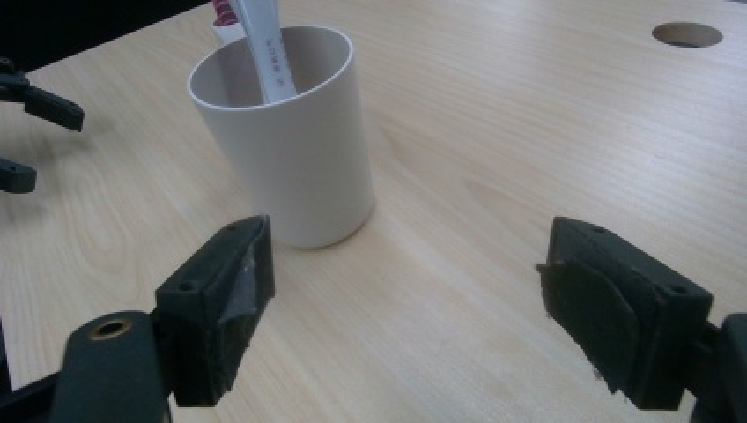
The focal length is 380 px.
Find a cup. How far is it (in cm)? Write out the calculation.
Pixel: (288, 150)
Edge pixels: (221, 148), (364, 129)
Size in the image = √((364 − 221)² + (148 − 129)²) = 144 px
True size ≈ 6.7 cm
Depth = focal length × true size ÷ size in the image = 380 × 6.7 ÷ 144 = 17.7 cm
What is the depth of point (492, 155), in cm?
25.5
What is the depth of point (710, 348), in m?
0.063
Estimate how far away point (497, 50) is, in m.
0.351
